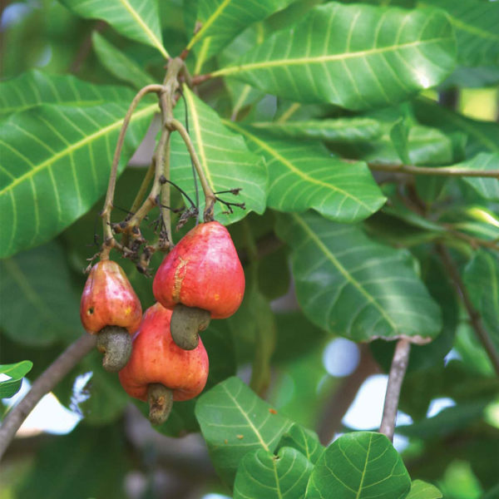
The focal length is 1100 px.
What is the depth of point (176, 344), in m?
0.672
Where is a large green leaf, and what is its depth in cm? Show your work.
Position in the image: (352, 56)
Edges: (212, 74), (453, 44)
Span in pixels = sqrt((453 - 212)^2 + (74 - 44)^2) = 243 px
Real span: about 20.3 cm
Distance from the camera = focal length * real span / span in pixels = 1100 * 20.3 / 243 = 91.9 cm
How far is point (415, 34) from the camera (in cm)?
91.3
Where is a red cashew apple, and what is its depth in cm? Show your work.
Position in the image: (200, 282)
Edges: (180, 345), (217, 222)
Span in pixels = sqrt((217 - 180)^2 + (345 - 222)^2) = 128 px
Real span: about 7.7 cm
Distance from the camera = focal length * real span / span in pixels = 1100 * 7.7 / 128 = 66.2 cm
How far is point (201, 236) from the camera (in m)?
0.669
